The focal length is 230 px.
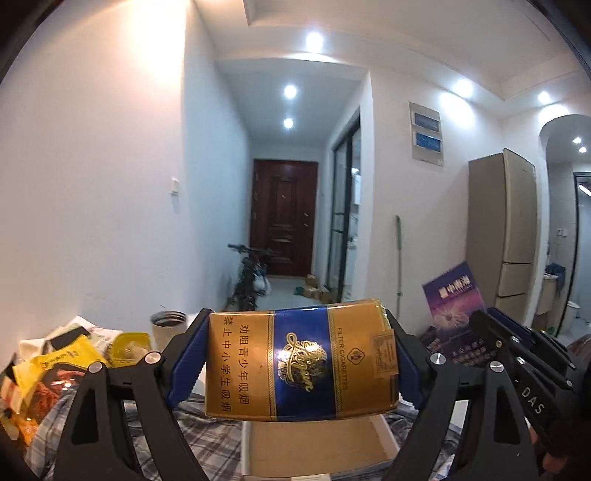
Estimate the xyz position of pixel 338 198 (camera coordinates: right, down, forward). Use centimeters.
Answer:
(56.4, -66.8, 290.6)

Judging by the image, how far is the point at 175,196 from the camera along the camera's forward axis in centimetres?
120.7

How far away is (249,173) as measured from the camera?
3752 mm

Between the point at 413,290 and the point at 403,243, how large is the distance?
378 mm

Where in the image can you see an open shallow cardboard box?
[317, 447]

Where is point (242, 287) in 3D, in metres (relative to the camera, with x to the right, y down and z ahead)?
(-0.584, 0.418, 2.471)

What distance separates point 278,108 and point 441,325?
290.0cm

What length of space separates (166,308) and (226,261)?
4.835ft

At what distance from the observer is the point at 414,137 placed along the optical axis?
1.414 m

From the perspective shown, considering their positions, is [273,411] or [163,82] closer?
[273,411]

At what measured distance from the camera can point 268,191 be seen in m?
4.074

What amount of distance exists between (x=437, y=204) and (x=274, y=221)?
10.013ft

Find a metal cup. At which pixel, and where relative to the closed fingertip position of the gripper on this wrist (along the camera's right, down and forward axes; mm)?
(168, 327), offset (-247, 117, 246)

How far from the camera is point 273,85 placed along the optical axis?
183.7cm

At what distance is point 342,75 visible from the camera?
1.493 meters

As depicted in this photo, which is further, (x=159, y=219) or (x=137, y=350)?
(x=159, y=219)

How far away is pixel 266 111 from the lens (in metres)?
2.525

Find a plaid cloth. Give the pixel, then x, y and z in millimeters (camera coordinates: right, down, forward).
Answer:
[214, 429], at (-148, 329, 301)

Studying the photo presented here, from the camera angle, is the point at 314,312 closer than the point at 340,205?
Yes

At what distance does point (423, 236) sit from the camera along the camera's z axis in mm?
1518
